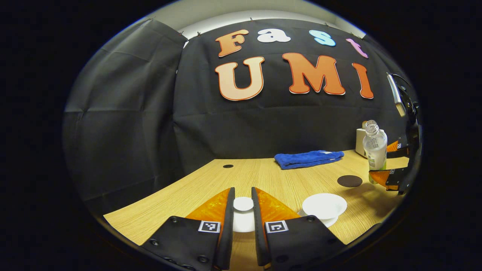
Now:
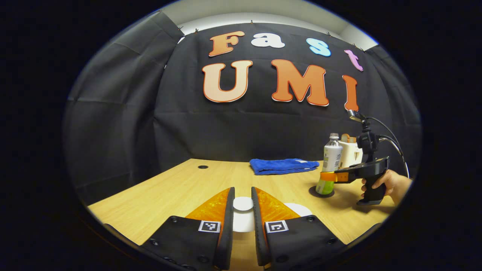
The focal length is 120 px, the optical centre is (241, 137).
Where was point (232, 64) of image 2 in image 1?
[244, 61]
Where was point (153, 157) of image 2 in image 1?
[177, 161]
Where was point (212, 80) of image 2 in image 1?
[227, 79]
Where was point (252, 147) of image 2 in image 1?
[276, 142]
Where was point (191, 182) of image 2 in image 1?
[219, 181]
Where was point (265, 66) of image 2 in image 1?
[277, 60]
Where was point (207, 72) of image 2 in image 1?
[220, 72]
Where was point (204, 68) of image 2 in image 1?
[216, 69]
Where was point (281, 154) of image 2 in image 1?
[306, 147]
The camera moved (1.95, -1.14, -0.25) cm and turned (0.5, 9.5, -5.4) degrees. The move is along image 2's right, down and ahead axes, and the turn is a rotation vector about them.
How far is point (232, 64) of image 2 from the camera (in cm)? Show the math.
Match in image 1: (244, 61)
Lens distortion: too large to triangulate
Estimated depth ≈ 61.7 cm
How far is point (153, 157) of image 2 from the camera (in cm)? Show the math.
Match in image 1: (177, 161)
Lens distortion: too large to triangulate
Estimated depth ≈ 61.9 cm
